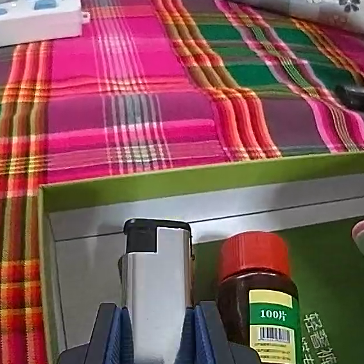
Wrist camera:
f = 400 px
Query: Can you measure the silver lighter seen at 156,290 to the surface at 339,217? No need to be exact.
Result: 12cm
Query: Of the surface at 197,72 and the silver lighter seen at 156,290, which is a longer way from the camera?
Result: The surface at 197,72
Query: I'd like to know how much farther the surface at 110,154 is than the surface at 86,317 from where the camera is. No need to be exact.
Result: 6cm
Query: is the surface at 35,90 nearer to camera compared to the surface at 82,306
Result: No
Query: Can you tell how far the surface at 53,137 is from the camera? No need to be exact.
Result: 21cm
